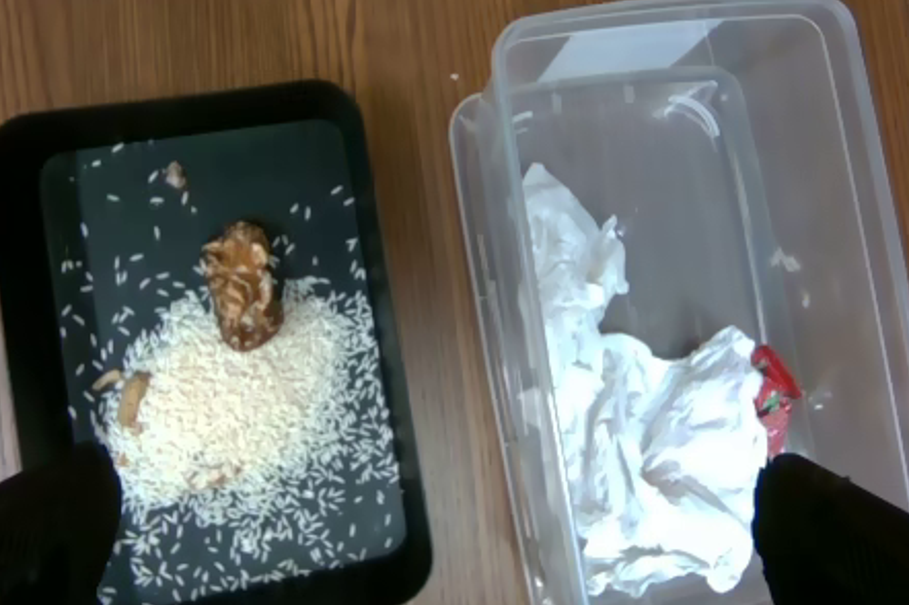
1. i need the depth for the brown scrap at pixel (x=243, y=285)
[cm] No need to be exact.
35 cm
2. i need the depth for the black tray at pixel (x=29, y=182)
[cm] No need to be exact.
35 cm
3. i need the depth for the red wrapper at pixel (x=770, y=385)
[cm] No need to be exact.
36 cm
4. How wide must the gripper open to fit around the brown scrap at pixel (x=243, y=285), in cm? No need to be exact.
3 cm
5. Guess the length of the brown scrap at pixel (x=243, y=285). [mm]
65 mm
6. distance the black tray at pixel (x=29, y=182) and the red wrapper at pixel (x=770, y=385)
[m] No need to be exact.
0.41 m
